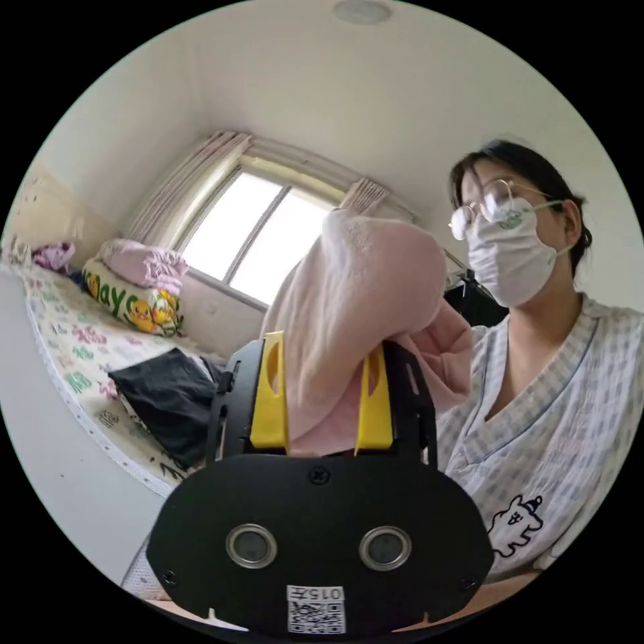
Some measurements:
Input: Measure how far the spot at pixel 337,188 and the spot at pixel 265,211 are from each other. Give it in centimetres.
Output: The segment joining the spot at pixel 337,188 and the spot at pixel 265,211 has a length of 98.2 centimetres.
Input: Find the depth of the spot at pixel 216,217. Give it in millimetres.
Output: The camera sees the spot at pixel 216,217 at a depth of 1872 millimetres.
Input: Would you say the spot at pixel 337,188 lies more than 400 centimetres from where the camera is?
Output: no
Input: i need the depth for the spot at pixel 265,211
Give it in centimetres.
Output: From the lens, the spot at pixel 265,211 is about 200.0 centimetres away.
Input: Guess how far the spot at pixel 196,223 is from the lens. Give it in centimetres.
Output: In camera coordinates, the spot at pixel 196,223 has a depth of 178.5 centimetres.
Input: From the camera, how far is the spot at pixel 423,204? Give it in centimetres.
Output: From where the picture was taken, the spot at pixel 423,204 is about 212.4 centimetres away.
